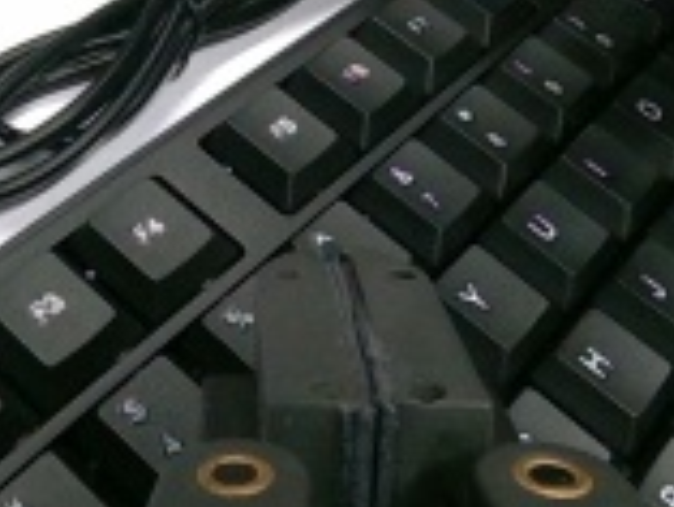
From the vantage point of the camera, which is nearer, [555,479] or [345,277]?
[555,479]

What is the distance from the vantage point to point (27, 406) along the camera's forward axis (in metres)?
0.117

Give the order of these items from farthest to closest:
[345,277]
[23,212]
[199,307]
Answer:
[23,212]
[199,307]
[345,277]

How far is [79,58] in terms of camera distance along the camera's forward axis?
6.73 inches

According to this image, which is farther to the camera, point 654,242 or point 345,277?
point 654,242

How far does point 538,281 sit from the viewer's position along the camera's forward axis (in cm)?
14.4

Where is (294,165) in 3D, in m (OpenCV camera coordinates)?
(-0.007, -0.013, 0.143)

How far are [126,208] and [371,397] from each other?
0.064 meters

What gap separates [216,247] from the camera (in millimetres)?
133

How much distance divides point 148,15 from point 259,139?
0.144ft

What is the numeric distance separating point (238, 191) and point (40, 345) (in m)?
0.041

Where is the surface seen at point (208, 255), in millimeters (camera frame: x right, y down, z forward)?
(-19, 0, 133)

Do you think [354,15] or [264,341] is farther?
[354,15]

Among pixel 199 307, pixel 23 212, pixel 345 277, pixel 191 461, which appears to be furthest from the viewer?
pixel 23 212

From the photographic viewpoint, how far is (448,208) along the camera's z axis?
14.6 cm

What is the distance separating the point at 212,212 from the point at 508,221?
46mm

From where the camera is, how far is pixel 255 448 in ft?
0.241

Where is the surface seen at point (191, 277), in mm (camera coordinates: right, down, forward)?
(-21, 3, 130)

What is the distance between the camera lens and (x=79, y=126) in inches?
6.21

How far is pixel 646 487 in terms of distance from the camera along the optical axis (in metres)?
0.128

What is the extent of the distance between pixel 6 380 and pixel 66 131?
0.168 ft

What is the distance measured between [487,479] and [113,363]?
0.215 ft

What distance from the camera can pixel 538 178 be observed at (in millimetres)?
160
